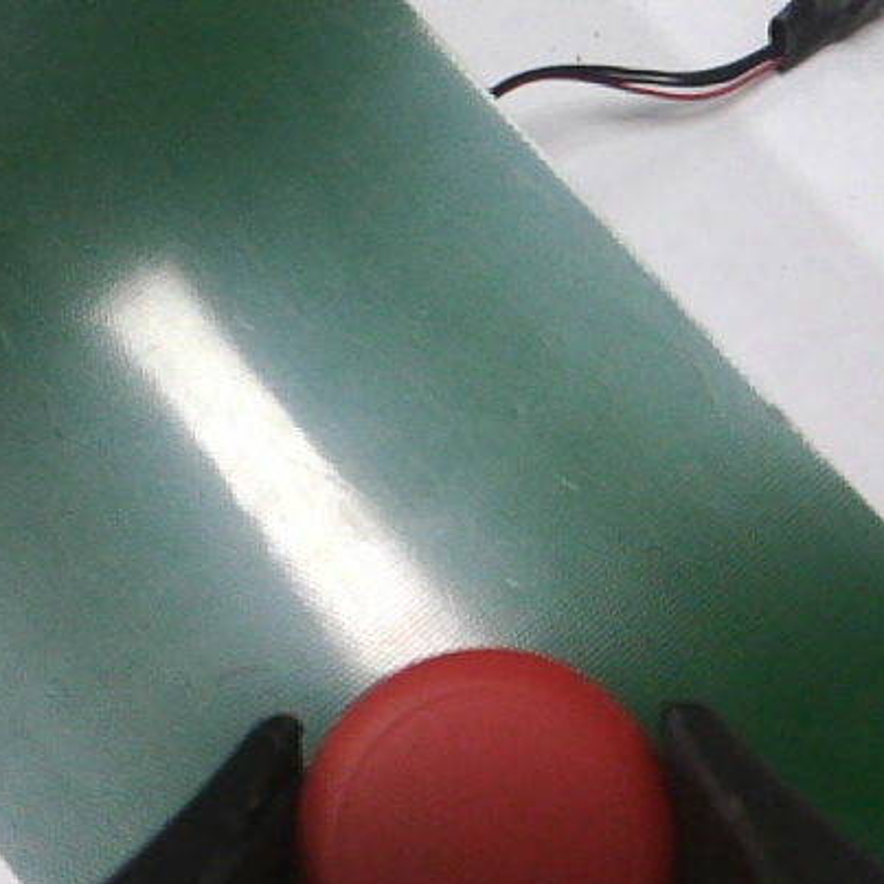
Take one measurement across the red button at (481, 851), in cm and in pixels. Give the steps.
Actual size ≈ 3.4 cm
Edges: (303, 864), (671, 838)
Size in the image = √((671 - 303)² + (864 - 838)²) = 369 px
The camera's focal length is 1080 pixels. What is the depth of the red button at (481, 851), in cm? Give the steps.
Depth = focal length × actual size / size in the image = 1080 × 3.4 / 369 = 10.0 cm
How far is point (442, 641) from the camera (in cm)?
18.2
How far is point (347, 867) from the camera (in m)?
0.099
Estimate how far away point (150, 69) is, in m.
0.211
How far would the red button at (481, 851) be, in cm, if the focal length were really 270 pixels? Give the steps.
Depth = focal length × actual size / size in the image = 270 × 3.4 / 369 = 2.5 cm
